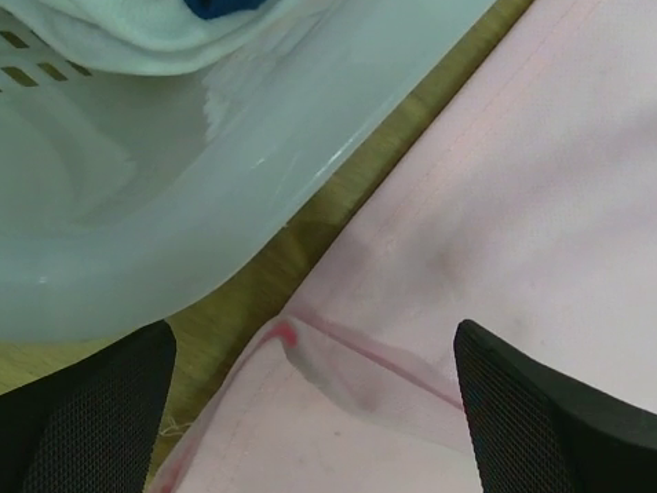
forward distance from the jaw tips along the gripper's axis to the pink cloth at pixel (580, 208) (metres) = 0.058
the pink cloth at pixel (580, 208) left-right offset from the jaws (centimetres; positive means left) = -9.5
